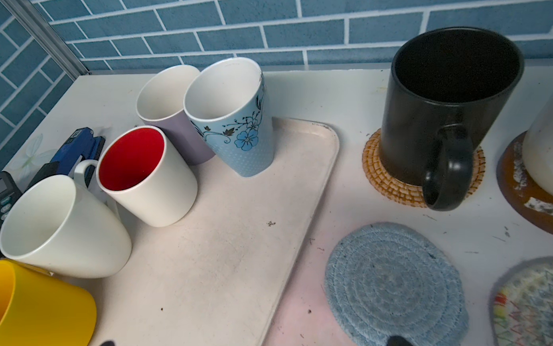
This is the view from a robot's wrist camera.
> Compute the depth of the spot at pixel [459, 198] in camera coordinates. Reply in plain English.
It's 20.8 centimeters away.
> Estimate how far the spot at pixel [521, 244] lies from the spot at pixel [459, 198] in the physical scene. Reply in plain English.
Around 8.4 centimeters.
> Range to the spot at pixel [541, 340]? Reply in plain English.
Roughly 19.6 centimeters.
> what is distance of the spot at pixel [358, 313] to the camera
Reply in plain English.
It's about 22.5 centimeters away.
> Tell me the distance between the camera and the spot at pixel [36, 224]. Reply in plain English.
Estimated at 25.1 centimeters.
